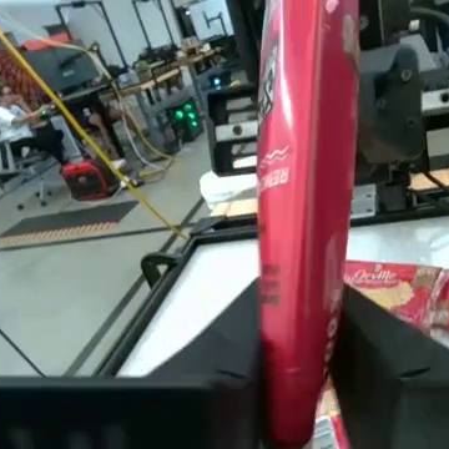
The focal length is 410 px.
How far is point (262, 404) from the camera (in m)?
0.068
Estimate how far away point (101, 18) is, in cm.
501.4
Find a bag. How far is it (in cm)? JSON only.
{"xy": [92, 182], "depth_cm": 413.7}
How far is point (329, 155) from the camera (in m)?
0.072
